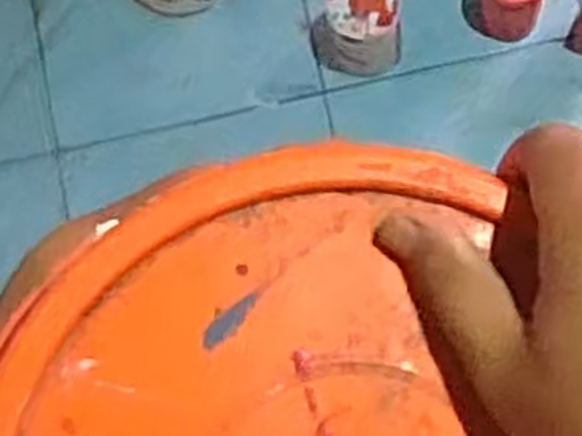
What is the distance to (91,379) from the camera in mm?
298

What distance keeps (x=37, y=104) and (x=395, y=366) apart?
1.40 meters

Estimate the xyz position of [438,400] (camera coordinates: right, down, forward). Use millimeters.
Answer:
(42, 52, 293)

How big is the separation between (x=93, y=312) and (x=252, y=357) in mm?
47

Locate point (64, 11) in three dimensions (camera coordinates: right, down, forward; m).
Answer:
(-0.336, -0.307, 1.617)

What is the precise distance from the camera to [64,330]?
0.30 metres

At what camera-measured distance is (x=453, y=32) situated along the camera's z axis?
5.254 feet

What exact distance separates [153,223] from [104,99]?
4.389 feet

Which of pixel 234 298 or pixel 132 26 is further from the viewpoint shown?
pixel 132 26

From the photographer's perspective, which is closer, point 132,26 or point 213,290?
point 213,290

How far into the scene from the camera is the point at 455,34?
1.60m

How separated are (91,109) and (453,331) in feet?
4.55

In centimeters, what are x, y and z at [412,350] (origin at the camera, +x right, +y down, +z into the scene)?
(3.5, 3.8, 29.5)

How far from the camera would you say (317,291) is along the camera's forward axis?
0.979 feet

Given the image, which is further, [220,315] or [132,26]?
[132,26]

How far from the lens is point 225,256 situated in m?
0.30

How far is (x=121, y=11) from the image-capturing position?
161.0cm

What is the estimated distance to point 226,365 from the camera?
29.6cm

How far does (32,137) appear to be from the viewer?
1616mm

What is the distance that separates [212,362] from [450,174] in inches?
3.42

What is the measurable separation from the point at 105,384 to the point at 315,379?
5.9 cm
